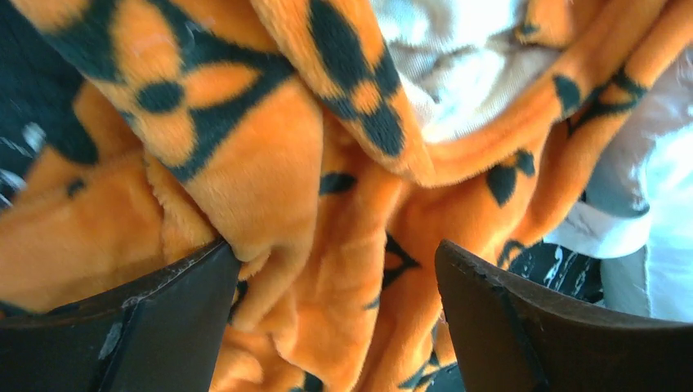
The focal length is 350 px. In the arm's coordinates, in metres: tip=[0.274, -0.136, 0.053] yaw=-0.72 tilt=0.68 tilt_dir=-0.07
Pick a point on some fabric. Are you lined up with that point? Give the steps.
Fabric: pixel (278, 159)
Where the gripper would land, going straight down: (334, 241)
Gap right in the picture ≈ -0.027 m
Gap up in the picture ≈ 0.046 m
Picture right, in the arm's axes = (cos(yaw), sin(yaw)) = (cos(-0.72), sin(-0.72)) = (0.752, -0.659)
Picture up, in the arm's axes = (-sin(yaw), cos(yaw)) = (0.659, 0.752)
Move = gap right × picture right + gap up × picture up = -0.027 × (0.752, -0.659) + 0.046 × (0.659, 0.752) = (0.010, 0.052) m
Goal = tip + move = (0.274, -0.136) + (0.010, 0.052) = (0.284, -0.084) m
Distance to move = √(0.010² + 0.052²) = 0.053 m
Lined up (within 0.02 m)? 0.053 ≥ 0.02, so no
